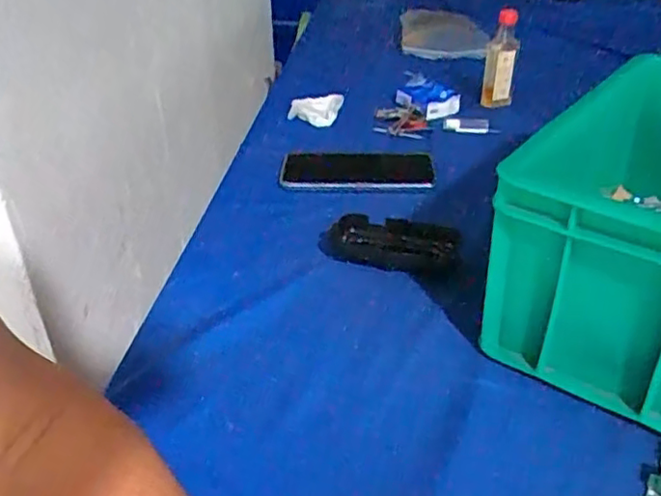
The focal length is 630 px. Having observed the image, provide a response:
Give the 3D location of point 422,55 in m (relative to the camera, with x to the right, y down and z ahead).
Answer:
(0.145, -0.305, 1.009)

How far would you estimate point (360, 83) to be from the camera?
3.679 ft

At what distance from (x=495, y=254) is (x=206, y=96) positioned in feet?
3.182

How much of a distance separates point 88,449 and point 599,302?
0.302m

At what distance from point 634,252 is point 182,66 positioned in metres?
1.017

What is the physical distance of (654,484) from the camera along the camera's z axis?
0.358 metres

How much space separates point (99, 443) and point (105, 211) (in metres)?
0.763

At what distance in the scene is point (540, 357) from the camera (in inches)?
17.00

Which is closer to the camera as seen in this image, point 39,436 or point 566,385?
point 39,436

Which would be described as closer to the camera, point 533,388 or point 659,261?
point 659,261

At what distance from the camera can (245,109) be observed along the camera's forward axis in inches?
51.04

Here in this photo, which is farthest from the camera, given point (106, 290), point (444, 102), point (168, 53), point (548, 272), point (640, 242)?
point (168, 53)

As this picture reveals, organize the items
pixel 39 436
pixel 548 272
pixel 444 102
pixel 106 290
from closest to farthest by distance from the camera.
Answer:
1. pixel 39 436
2. pixel 548 272
3. pixel 444 102
4. pixel 106 290

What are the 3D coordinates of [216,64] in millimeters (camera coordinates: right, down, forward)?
(-219, -353, 1229)

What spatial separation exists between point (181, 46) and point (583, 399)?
100.1 centimetres

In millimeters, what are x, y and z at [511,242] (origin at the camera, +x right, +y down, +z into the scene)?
(116, -3, 402)

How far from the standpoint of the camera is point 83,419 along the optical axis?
1.028 ft

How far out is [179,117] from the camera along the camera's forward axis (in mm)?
1231

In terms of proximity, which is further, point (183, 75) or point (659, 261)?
point (183, 75)

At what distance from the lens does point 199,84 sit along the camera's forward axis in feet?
4.036

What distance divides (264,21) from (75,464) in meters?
1.126

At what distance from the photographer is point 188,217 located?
50.67 inches

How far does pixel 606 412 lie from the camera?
1.311 ft
